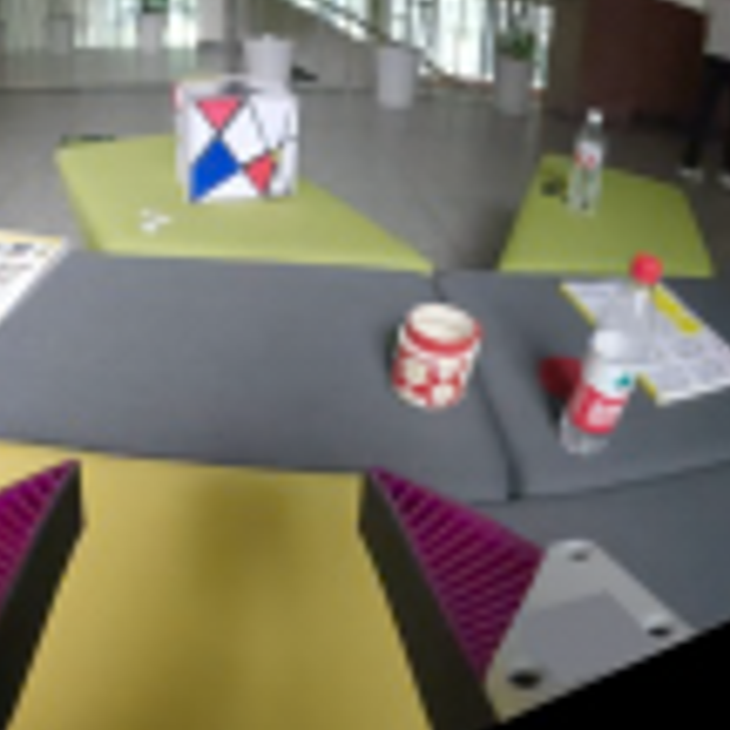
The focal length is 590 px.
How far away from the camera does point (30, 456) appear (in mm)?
488

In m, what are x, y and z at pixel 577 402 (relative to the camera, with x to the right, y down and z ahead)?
(0.242, 0.050, 0.637)

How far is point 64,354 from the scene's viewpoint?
2.173 feet

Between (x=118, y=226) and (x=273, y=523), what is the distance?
27.49 inches

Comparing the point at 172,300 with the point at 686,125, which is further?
the point at 686,125

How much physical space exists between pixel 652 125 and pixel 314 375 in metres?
4.988

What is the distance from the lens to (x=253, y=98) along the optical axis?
3.250 ft

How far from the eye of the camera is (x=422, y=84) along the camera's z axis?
15.286 feet

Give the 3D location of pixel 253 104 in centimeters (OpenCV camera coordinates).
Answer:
(-19.4, -47.6, 99.8)

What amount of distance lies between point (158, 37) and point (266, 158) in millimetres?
5276

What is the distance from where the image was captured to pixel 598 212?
1.315 metres

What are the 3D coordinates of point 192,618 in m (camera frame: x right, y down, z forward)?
(-0.119, 0.200, 0.413)

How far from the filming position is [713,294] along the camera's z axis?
1.028 m

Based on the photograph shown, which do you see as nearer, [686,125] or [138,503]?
[138,503]

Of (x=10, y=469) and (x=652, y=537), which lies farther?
(x=652, y=537)

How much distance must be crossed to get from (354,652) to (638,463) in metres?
0.410

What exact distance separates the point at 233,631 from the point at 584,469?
413mm

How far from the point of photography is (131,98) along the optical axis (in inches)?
140.16

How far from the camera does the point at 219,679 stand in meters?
0.378

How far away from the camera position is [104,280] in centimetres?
81.7

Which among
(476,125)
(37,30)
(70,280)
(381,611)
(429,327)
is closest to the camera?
(381,611)

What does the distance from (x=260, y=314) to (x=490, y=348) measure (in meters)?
0.320

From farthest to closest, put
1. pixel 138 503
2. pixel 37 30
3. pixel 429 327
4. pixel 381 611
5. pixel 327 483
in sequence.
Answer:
pixel 37 30, pixel 429 327, pixel 327 483, pixel 138 503, pixel 381 611
